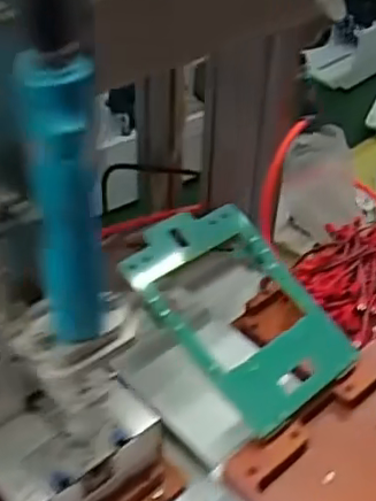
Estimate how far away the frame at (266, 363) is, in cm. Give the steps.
Edge pixels: (158, 222), (308, 401)
Physical size ≈ 20.3 cm
Size in pixels = sqrt((308 - 158)^2 + (401 - 222)^2) = 234 px
Focal length ≈ 700 px
Distance = focal length * physical size / size in pixels = 700 * 20.3 / 234 = 60.7 cm
